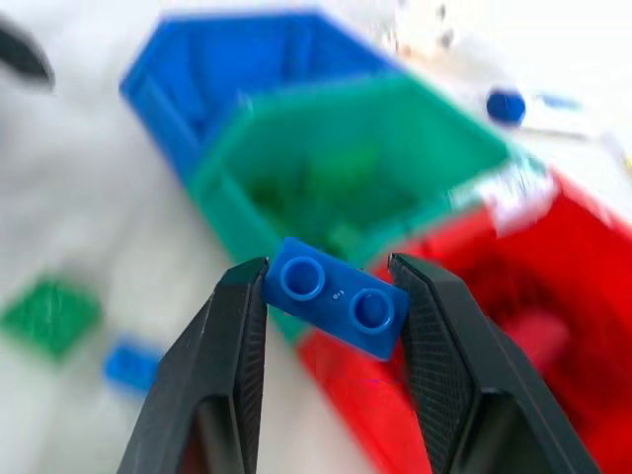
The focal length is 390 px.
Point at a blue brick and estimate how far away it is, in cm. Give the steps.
Position in the image: (336, 309)
Edge pixels: (270, 264), (401, 330)
Apparent size = √((401 − 270)² + (330 − 264)²) = 147 px
Actual size ≈ 3.3 cm
Distance = focal length × actual size / apparent size = 390 × 3.3 / 147 = 8.8 cm
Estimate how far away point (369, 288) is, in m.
0.085
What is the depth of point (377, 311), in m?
0.086
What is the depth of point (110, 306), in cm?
21.5
